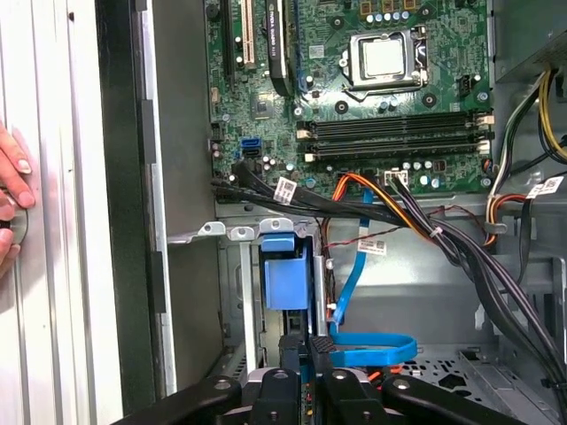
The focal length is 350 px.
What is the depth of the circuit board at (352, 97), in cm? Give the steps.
Actual size ≈ 24.5 cm
Opposite edges: (210, 97), (490, 97)
Apparent size = 490 − 210 = 280 px
Depth = focal length × actual size / apparent size = 350 × 24.5 / 280 = 30.6 cm
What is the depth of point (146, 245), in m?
0.176
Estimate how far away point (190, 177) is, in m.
0.258
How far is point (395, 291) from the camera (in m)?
0.333
